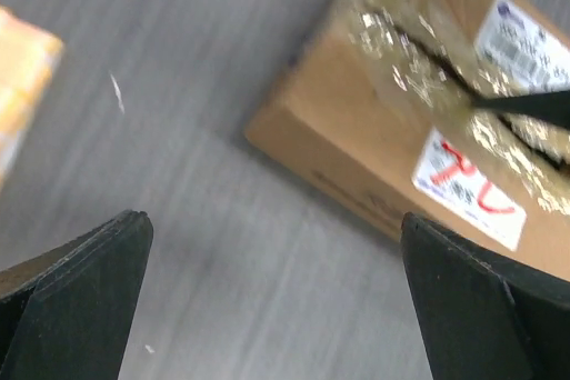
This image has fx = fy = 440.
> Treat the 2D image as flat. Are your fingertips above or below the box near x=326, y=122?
below
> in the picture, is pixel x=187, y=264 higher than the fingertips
no
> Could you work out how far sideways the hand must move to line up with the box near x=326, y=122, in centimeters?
right: 2.4 cm
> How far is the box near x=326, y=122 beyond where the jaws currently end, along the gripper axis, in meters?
approx. 0.072 m
